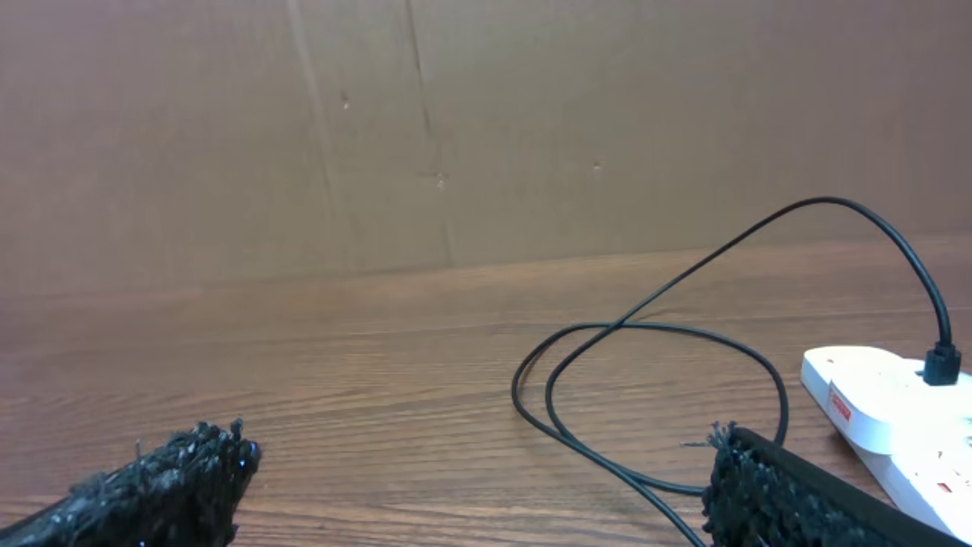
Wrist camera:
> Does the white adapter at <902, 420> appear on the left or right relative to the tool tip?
Right
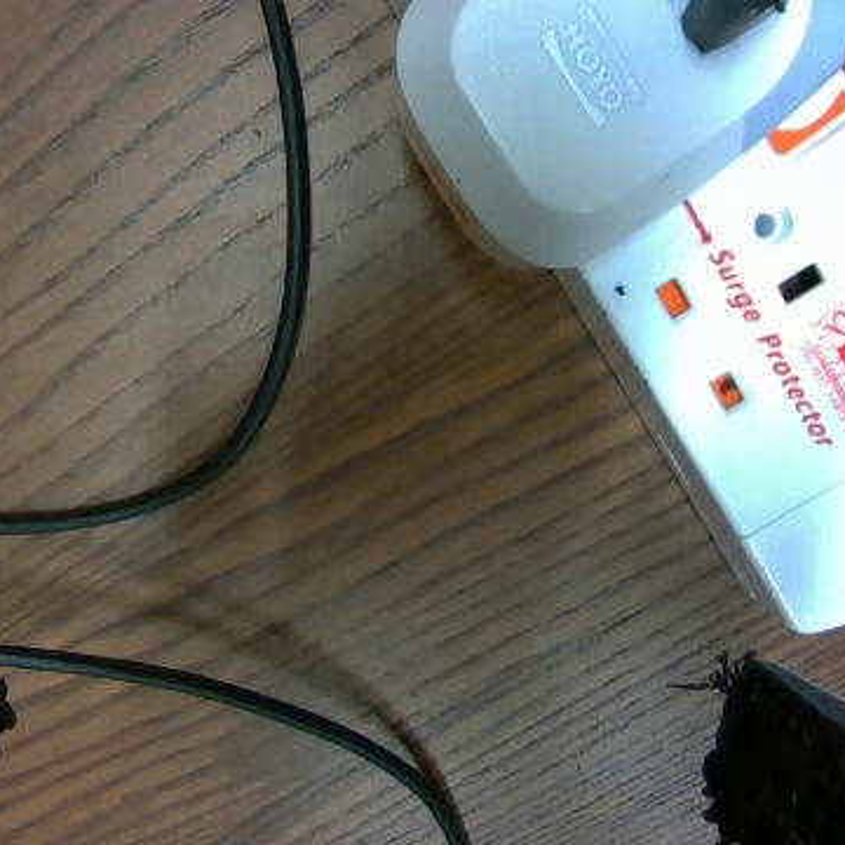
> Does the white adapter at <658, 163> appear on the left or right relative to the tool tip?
Right
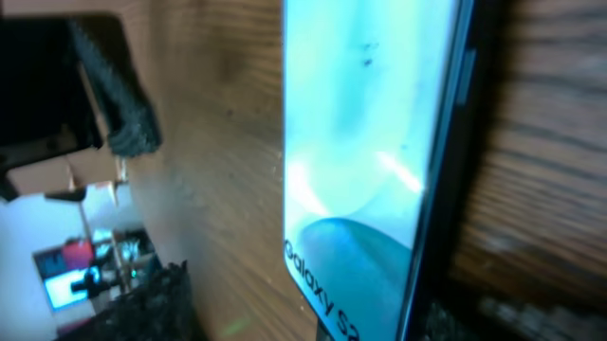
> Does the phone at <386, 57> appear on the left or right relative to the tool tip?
Right
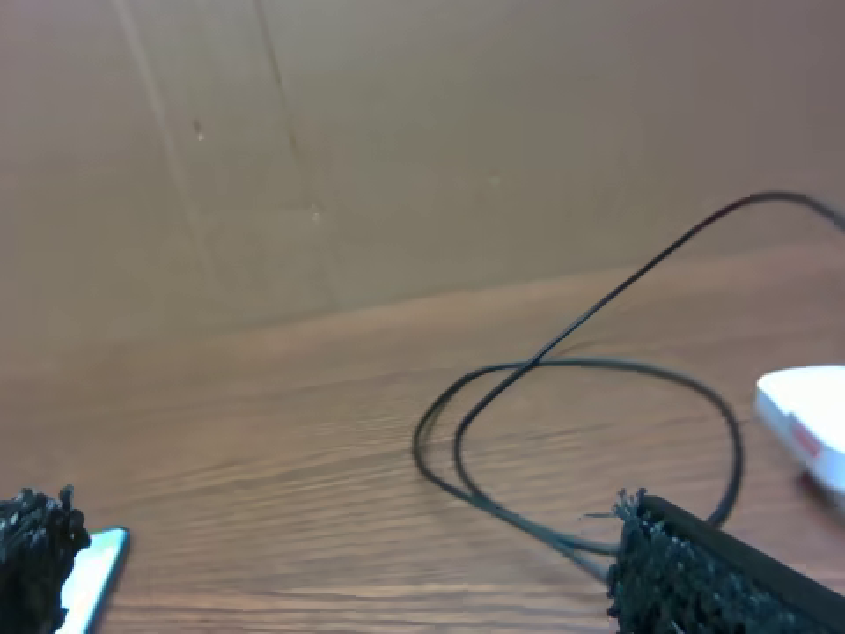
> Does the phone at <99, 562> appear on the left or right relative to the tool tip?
Left
